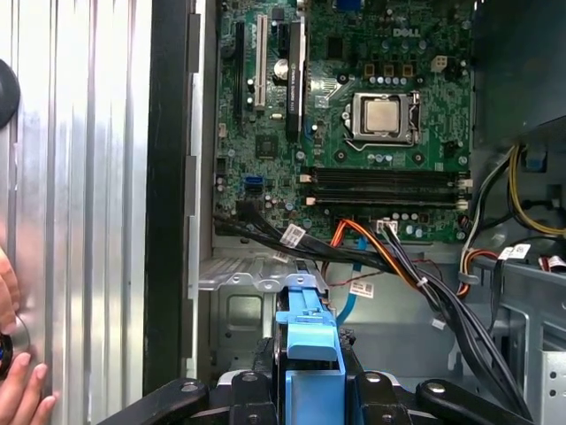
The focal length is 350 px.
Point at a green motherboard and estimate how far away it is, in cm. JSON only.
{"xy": [345, 95], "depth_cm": 33.6}
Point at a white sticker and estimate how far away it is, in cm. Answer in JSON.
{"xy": [360, 288], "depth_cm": 29.8}
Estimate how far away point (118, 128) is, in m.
0.356
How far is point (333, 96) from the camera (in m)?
0.336
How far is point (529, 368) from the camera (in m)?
0.246
